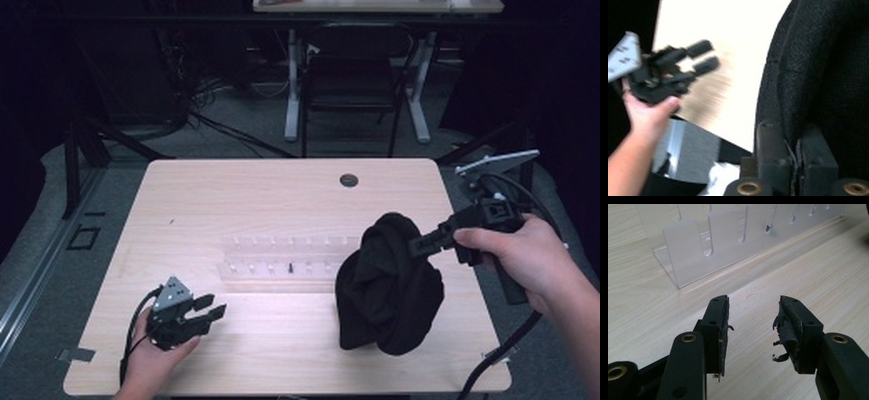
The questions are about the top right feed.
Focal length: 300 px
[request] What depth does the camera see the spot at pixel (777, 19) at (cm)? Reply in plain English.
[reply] Maybe 46.2 cm.
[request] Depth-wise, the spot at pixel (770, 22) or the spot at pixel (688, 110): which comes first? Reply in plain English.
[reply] Closer: the spot at pixel (770, 22)
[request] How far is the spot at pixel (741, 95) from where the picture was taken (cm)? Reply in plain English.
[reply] That's 51.1 cm.
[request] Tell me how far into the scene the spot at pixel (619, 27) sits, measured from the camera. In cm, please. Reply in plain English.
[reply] 117.4 cm or so.
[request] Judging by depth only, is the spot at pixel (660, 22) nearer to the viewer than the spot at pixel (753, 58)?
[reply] no
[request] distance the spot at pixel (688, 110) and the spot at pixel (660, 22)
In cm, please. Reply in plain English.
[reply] 22.6 cm or so.
